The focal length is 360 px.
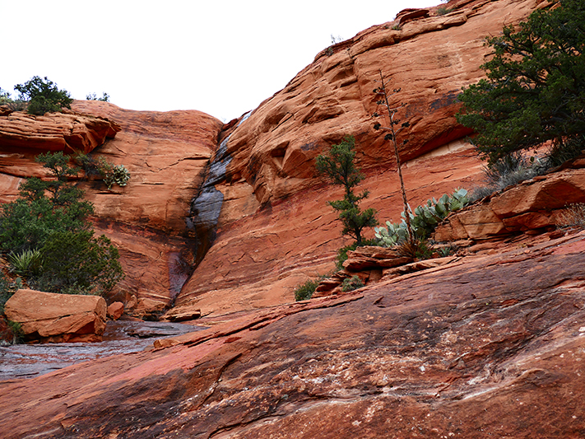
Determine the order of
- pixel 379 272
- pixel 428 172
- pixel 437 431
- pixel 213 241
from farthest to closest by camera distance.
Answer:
1. pixel 213 241
2. pixel 428 172
3. pixel 379 272
4. pixel 437 431

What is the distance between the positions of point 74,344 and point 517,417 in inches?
418

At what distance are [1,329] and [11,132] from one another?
23158 mm

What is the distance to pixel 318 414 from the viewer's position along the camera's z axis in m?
2.29

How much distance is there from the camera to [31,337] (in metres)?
9.70

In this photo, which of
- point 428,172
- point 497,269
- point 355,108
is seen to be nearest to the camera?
point 497,269

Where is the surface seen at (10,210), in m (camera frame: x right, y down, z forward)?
(-14.74, -0.47, 18.72)

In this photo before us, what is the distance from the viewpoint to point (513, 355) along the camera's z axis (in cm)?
241

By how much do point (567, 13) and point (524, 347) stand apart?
9.83 m

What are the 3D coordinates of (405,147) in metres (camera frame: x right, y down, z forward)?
(6.10, -3.88, 19.64)

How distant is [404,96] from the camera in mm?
20097

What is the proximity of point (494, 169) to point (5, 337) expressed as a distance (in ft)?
46.9

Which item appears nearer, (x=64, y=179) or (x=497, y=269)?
(x=497, y=269)

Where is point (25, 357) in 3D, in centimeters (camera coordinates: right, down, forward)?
(-584, 302, 783)

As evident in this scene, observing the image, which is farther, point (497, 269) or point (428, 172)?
point (428, 172)

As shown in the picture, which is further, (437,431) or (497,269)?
(497,269)

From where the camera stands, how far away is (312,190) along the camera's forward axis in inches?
879

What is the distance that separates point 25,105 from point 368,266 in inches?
1327

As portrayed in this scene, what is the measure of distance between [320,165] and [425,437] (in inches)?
573

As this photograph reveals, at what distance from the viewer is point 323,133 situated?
21771 mm

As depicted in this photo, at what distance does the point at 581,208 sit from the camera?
673 centimetres

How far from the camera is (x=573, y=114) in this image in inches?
336

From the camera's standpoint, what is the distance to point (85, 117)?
98.1 ft
